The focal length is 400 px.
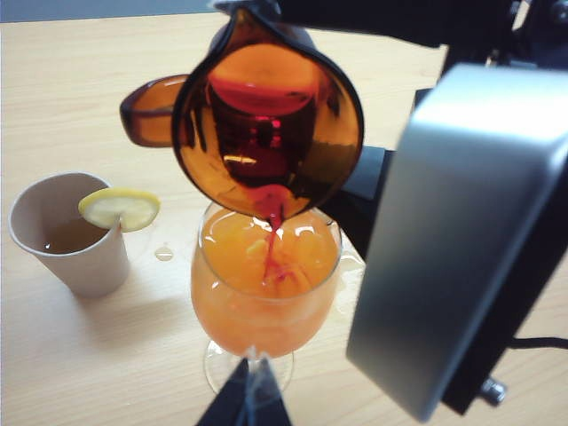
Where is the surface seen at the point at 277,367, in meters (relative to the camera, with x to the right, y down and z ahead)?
(-0.012, 0.129, 0.339)

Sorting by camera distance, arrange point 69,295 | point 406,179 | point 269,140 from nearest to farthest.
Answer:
point 406,179 < point 269,140 < point 69,295

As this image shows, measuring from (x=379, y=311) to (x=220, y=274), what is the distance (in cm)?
10.8

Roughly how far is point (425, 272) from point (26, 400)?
1.144ft

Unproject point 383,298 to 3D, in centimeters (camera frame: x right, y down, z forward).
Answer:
(1.8, 1.6, 7.7)

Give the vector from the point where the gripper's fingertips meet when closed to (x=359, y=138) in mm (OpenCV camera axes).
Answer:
(29, -60, 23)

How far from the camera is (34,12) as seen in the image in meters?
0.577

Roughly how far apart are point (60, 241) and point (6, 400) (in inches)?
4.91

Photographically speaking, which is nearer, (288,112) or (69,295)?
(288,112)

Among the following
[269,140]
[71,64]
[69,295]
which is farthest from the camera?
[71,64]

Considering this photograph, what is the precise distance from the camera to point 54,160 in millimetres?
435

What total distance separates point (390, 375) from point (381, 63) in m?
0.611

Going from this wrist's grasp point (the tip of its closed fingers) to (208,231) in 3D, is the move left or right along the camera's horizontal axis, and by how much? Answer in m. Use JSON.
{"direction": "left", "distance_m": 0.030}

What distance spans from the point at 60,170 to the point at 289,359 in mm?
308

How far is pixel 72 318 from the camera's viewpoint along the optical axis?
34.2cm

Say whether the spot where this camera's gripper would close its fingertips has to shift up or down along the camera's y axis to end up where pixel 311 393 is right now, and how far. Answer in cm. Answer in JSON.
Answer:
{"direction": "down", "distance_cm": 10.9}

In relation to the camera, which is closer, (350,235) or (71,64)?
(350,235)

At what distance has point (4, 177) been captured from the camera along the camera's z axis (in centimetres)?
41.5

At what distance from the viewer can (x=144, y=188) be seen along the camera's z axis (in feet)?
1.409

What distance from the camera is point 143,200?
0.949ft

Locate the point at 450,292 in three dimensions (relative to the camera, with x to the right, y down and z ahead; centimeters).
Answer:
(2.6, 1.3, 6.6)

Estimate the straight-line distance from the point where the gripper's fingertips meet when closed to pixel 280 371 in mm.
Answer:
261

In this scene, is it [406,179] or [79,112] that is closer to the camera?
[406,179]

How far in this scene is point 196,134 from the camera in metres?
0.124

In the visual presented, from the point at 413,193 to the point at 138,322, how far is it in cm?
33.6

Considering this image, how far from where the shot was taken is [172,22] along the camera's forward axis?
24.06 inches

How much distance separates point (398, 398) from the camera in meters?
0.087
